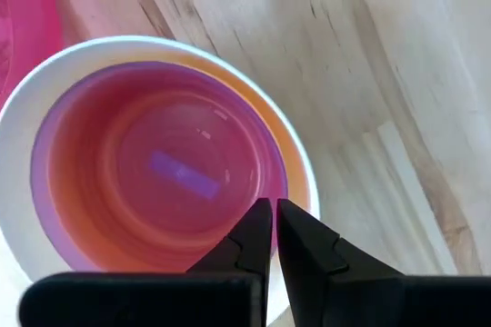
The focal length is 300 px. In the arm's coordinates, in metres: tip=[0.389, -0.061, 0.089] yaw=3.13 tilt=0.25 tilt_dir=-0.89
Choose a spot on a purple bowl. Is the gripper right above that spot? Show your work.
Purple bowl: pixel (158, 168)
Where the gripper would land: (284, 174)
Error right in the image: about -0.073 m
Error up in the image: about 0.008 m
Image right, in the arm's axes = (cos(yaw), sin(yaw)) = (cos(3.13), sin(3.13)) = (-1.000, 0.012)
Image up, in the arm's axes = (-sin(yaw), cos(yaw)) = (-0.012, -1.000)
Move = error right * image right + error up * image up = -0.073 * (-1.000, 0.012) + 0.008 * (-0.012, -1.000) = (0.073, -0.009) m
Goal = tip + move = (0.389, -0.061) + (0.073, -0.009) = (0.462, -0.070) m
Distance to move = sqrt(0.073^2 + (-0.009)^2) = 0.074 m
Lined up (within 0.02 m)? 0.074 >= 0.02, so no
